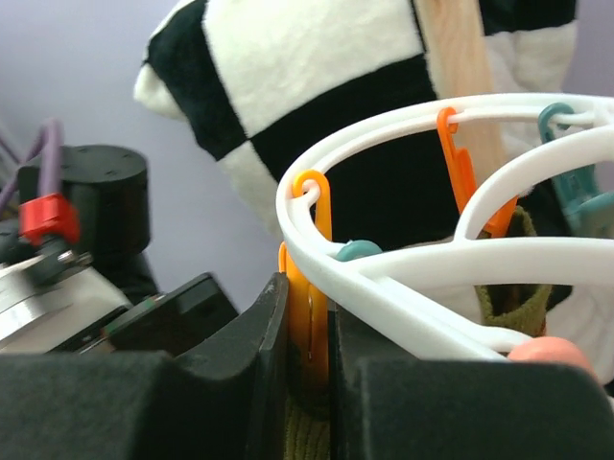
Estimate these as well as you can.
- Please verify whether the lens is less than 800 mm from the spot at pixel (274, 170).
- Yes
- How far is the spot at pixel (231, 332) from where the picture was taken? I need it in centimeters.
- About 9.1 cm from the camera.
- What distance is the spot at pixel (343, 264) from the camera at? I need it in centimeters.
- 9.9 cm, roughly.
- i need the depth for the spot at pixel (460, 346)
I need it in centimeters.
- Approximately 7.3 cm.
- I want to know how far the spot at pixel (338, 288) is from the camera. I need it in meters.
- I'd estimate 0.098 m.
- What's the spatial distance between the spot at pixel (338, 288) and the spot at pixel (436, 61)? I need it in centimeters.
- Approximately 25.3 cm.
